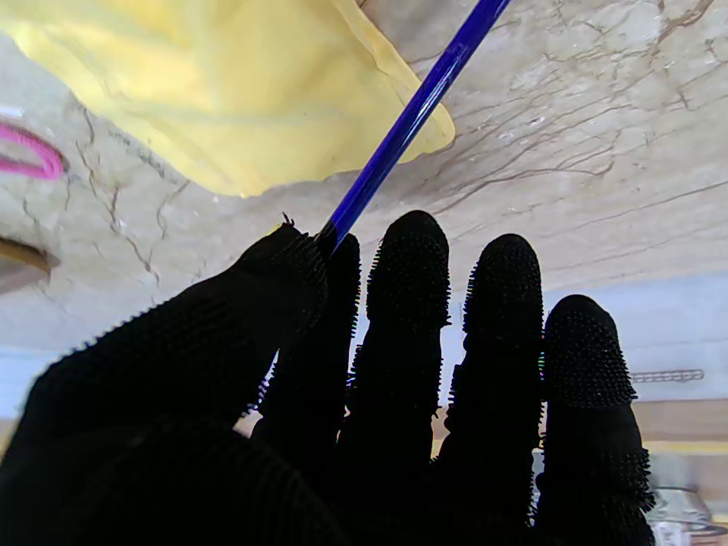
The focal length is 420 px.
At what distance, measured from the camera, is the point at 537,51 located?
0.489 feet

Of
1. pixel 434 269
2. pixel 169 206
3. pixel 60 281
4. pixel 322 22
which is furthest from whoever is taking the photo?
pixel 60 281

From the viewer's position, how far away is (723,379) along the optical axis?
325 millimetres

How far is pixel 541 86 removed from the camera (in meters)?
0.165

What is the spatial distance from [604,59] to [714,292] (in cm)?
30.7

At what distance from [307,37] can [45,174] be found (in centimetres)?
17.7

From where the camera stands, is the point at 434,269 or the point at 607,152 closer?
the point at 434,269

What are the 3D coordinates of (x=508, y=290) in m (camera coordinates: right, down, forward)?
(0.041, 0.005, 0.118)

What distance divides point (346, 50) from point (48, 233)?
279 millimetres

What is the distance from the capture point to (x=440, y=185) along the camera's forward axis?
9.20 inches

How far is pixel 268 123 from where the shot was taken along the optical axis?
0.620 feet

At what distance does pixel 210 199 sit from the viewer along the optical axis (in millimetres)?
255

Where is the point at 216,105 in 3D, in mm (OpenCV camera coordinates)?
(-62, -71, 178)

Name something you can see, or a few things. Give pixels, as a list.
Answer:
- thin blue glass rod (411, 120)

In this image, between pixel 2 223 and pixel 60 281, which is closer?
pixel 2 223

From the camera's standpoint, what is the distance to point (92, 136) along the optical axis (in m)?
0.201

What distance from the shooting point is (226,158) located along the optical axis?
21.4cm

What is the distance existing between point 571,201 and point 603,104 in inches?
3.29
